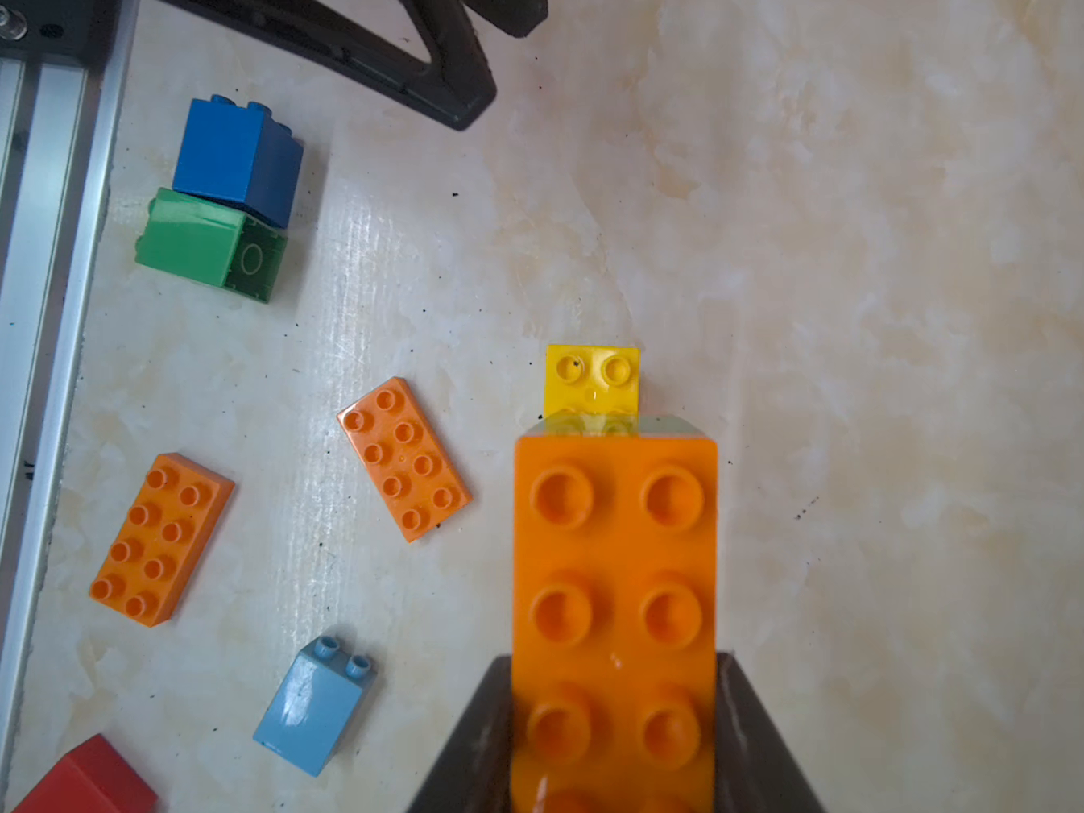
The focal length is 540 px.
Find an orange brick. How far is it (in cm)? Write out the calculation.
Position in the image: (164, 533)
Endpoints: (126, 522), (199, 558)
Span in pixels = √((199 − 126)² + (558 − 522)²) = 81 px
Physical span ≈ 3.5 cm
Distance from the camera = focal length × physical span / span in pixels = 540 × 3.5 / 81 = 23.3 cm
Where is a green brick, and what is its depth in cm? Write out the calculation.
Position in the image: (202, 242)
Endpoints: (199, 281), (222, 207)
Span in pixels = √((222 − 199)² + (281 − 207)²) = 77 px
Physical span ≈ 3.1 cm
Distance from the camera = focal length × physical span / span in pixels = 540 × 3.1 / 77 = 21.7 cm
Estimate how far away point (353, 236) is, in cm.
26.0
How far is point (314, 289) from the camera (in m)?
0.258
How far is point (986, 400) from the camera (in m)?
0.264
